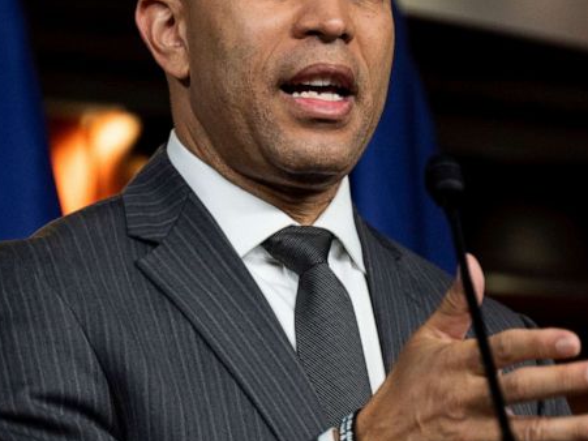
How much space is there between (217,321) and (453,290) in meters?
0.47

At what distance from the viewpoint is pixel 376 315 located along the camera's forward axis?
1.95 metres

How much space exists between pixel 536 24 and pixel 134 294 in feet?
9.73

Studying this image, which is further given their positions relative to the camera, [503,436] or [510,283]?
[510,283]

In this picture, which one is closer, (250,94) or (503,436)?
(503,436)

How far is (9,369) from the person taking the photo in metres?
1.68

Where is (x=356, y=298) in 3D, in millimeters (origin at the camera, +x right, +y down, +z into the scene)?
(73, 90, 1970)

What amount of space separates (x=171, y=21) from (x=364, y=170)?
1490mm

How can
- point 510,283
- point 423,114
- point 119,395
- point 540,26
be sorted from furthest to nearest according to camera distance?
point 510,283 > point 540,26 > point 423,114 > point 119,395

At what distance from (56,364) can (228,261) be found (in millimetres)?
247

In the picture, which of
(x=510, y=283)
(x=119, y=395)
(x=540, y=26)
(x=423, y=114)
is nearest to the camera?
(x=119, y=395)

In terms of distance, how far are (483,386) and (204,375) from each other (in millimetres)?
509

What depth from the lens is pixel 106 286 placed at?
1.80m

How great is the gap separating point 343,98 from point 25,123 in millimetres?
1463

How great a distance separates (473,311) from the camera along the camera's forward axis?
1327mm

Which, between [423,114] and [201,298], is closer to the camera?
[201,298]

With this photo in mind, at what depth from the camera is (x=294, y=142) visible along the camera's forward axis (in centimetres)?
192

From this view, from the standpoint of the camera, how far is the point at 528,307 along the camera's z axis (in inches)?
239

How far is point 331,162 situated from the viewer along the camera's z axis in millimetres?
1924

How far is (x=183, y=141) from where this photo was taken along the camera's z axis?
2.06 m

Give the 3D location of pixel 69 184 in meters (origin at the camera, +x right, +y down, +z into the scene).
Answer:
(-0.71, -0.11, 5.38)

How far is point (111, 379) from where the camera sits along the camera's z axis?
5.69 ft

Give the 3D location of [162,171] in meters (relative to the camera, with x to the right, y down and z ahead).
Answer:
(-0.16, -0.06, 2.02)
